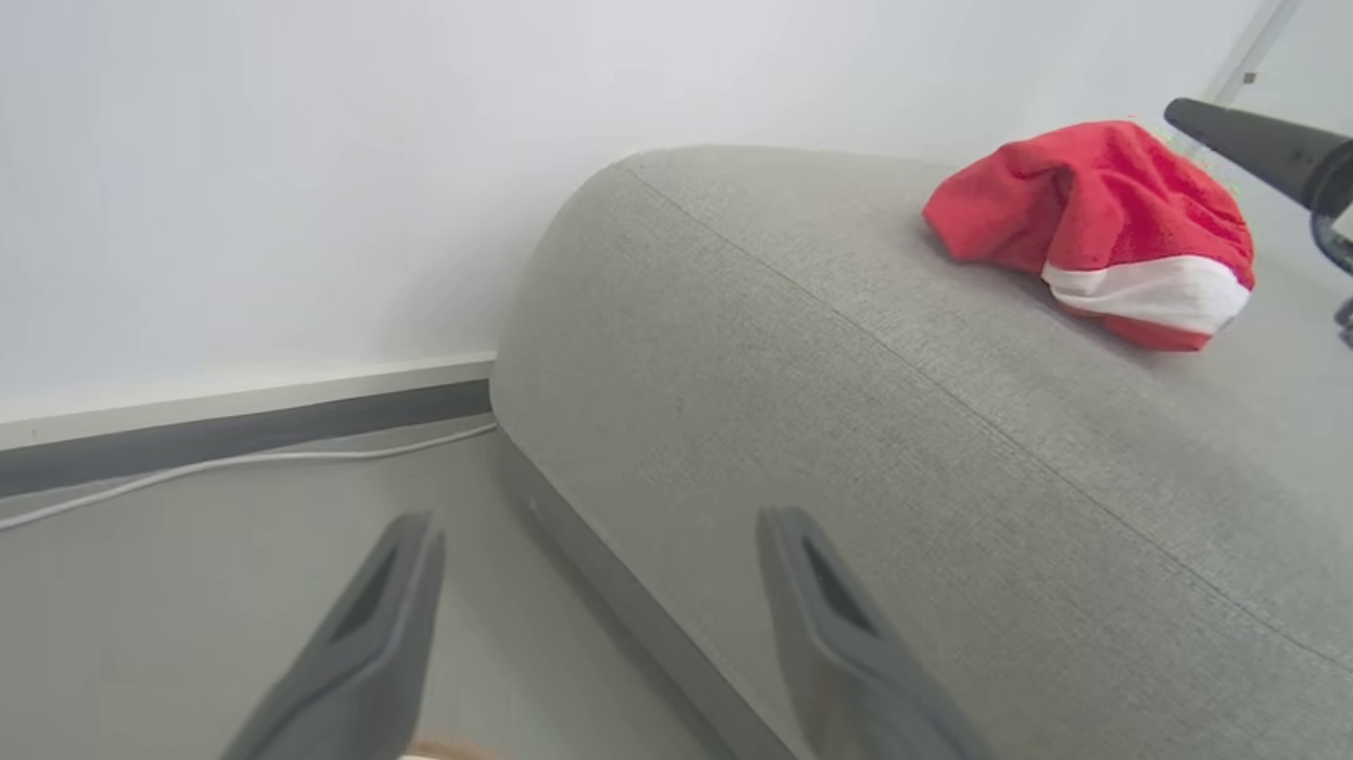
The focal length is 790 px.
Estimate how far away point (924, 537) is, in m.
0.382
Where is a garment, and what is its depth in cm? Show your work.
Location: (1088, 211)
Edges: (1062, 304), (1143, 131)
Span in the image = sqrt((1143 - 1062)^2 + (304 - 131)^2) = 191 px
Physical span ≈ 10.3 cm
Depth = focal length * physical span / span in the image = 790 * 10.3 / 191 = 42.6 cm
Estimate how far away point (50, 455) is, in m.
0.575
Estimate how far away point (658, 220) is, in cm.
50.2
